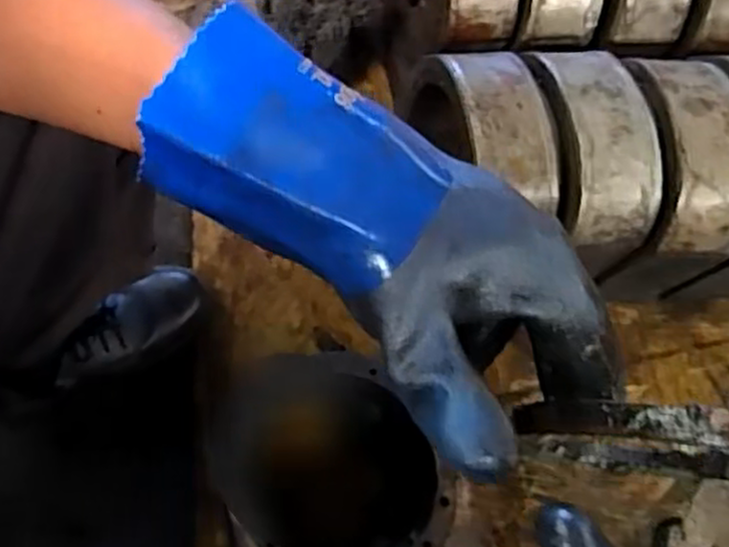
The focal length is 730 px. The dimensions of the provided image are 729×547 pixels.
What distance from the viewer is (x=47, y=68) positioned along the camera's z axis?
306mm

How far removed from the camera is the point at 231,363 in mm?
827

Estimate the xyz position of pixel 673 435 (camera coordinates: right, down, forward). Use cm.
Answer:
(10.1, 5.2, 29.1)

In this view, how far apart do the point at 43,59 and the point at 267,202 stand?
0.13 meters

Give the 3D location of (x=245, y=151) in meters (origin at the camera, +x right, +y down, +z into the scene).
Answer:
(-0.047, -0.048, 0.277)

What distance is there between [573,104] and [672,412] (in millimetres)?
514

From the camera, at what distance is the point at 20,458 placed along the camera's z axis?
0.75 metres

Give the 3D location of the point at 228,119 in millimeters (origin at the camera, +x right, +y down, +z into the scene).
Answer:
(-54, -60, 274)

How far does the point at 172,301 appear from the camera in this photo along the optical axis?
0.80m

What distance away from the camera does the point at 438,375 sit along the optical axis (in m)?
0.30

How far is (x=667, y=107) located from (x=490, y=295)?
0.56 m

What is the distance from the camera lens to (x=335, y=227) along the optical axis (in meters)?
0.29

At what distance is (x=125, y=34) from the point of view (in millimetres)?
304

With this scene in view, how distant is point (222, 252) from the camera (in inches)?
34.54

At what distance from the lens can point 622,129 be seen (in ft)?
2.47
